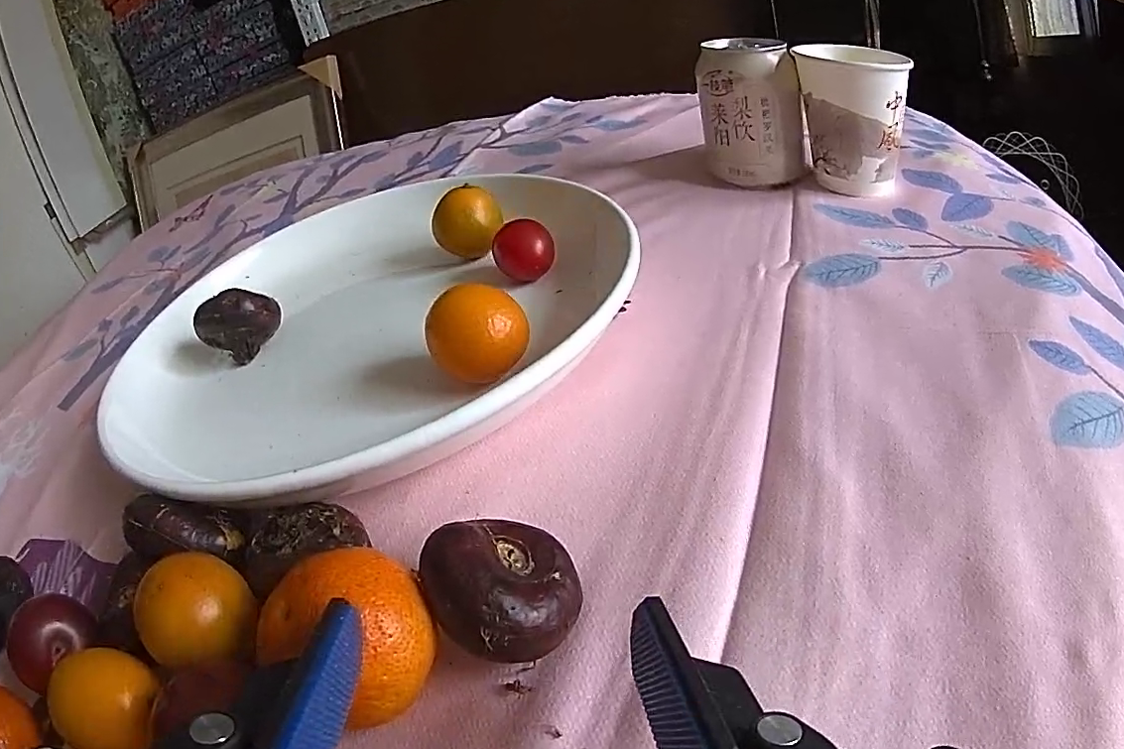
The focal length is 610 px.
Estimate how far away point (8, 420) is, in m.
0.354
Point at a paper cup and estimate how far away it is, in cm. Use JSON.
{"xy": [855, 91], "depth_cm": 24.1}
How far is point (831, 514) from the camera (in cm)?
15.4
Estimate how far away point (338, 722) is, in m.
0.098
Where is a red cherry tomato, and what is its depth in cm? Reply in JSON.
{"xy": [525, 248], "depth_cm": 26.4}
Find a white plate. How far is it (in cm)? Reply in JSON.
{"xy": [343, 405], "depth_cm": 24.1}
